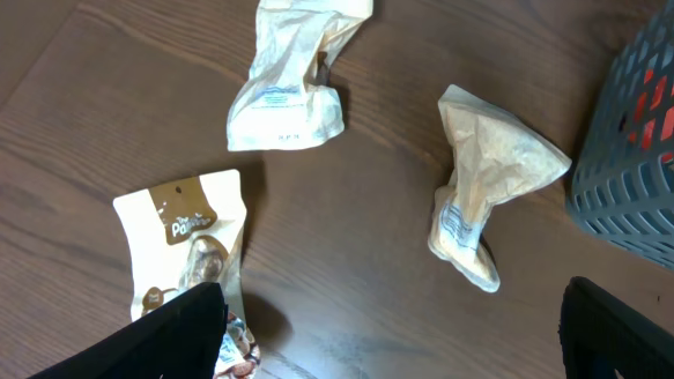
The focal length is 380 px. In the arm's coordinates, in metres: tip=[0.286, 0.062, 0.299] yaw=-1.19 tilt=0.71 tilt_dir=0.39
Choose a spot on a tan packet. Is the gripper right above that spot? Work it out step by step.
Tan packet: pixel (183, 216)
Where the gripper would land: (367, 278)
Gap right in the image ≈ -0.194 m
Gap up in the image ≈ 0.061 m
Image right, in the arm's axes = (cos(yaw), sin(yaw)) = (cos(-1.19), sin(-1.19)) = (0.372, -0.928)
Image up, in the arm's axes = (-sin(yaw), cos(yaw)) = (0.928, 0.372)
Move = gap right · image right + gap up · image up = -0.194 · (0.372, -0.928) + 0.061 · (0.928, 0.372) = (-0.016, 0.203) m
New position = tip + move = (0.286, 0.062) + (-0.016, 0.203) = (0.270, 0.265) m
Length of the move = √((-0.016)² + 0.203²) = 0.204 m
Lined up (within 0.02 m)? 0.204 ≥ 0.02, so no
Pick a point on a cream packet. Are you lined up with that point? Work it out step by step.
Cream packet: pixel (509, 163)
Where the gripper would land: (367, 278)
Gap right in the image ≈ 0.145 m
Gap up in the image ≈ 0.117 m
Image right, in the arm's axes = (cos(yaw), sin(yaw)) = (cos(-1.19), sin(-1.19)) = (0.372, -0.928)
Image up, in the arm's axes = (-sin(yaw), cos(yaw)) = (0.928, 0.372)
Move = gap right · image right + gap up · image up = 0.145 · (0.372, -0.928) + 0.117 · (0.928, 0.372) = (0.163, -0.091) m
New position = tip + move = (0.286, 0.062) + (0.163, -0.091) = (0.449, -0.029) m
Length of the move = √(0.163² + (-0.091)²) = 0.187 m
Lined up (within 0.02 m)? 0.187 ≥ 0.02, so no
